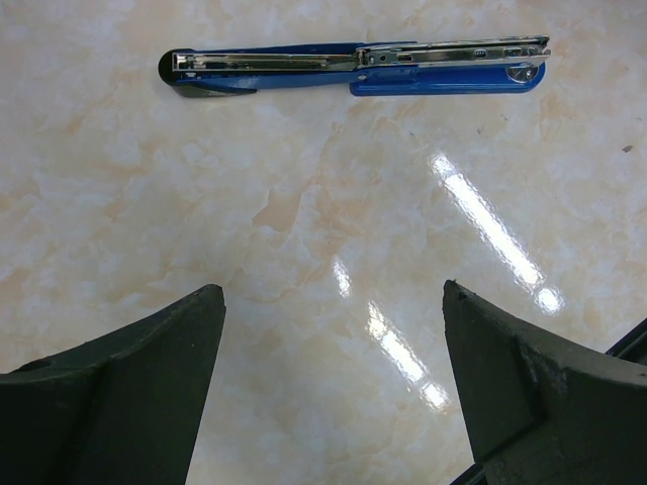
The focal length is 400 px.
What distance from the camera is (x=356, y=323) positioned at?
0.299 meters

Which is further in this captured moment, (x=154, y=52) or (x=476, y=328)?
(x=154, y=52)

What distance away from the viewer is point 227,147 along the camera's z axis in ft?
0.990

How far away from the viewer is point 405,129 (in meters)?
0.307

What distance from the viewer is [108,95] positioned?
30.0 centimetres

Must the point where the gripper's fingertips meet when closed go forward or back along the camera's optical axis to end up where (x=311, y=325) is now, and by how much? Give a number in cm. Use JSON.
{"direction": "forward", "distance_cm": 14.9}

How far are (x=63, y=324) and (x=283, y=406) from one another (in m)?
0.175

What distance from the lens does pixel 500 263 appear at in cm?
30.5

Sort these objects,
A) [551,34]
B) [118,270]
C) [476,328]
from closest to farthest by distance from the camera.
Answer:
[476,328], [118,270], [551,34]

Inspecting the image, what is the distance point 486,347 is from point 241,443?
9.78 inches

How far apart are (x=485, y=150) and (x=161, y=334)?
0.285 m

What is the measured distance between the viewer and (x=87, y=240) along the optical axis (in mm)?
295

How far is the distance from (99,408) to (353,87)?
11.11 inches

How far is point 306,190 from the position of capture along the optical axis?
11.91 inches

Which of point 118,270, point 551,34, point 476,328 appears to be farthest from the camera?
point 551,34

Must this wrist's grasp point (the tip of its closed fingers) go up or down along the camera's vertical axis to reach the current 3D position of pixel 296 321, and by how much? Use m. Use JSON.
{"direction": "down", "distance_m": 0.040}

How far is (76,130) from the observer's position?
0.978ft

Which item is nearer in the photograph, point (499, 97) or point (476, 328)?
point (476, 328)

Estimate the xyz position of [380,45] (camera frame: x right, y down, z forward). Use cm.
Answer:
(3.7, -14.1, 28.1)

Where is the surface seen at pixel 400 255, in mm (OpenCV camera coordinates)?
(55, 9, 303)

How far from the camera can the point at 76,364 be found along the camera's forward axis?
2.95 inches

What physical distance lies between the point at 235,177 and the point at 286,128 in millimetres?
54

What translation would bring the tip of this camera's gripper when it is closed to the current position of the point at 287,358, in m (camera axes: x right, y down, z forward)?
(-0.032, 0.067, 0.147)

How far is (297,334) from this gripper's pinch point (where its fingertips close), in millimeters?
158

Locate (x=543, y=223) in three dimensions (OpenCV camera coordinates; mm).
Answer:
(168, -15, 308)

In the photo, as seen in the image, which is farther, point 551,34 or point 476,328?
point 551,34

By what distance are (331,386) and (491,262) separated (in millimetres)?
156
